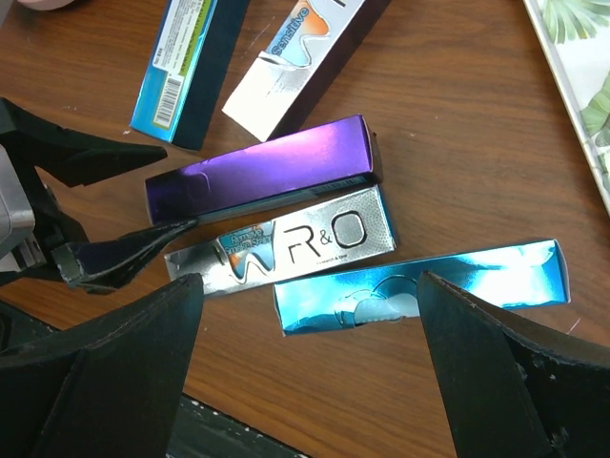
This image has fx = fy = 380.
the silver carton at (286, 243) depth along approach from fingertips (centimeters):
9.3
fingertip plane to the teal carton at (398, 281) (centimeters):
5.4
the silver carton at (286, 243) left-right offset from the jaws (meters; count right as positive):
-0.018
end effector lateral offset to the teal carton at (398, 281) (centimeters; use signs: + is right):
5.8
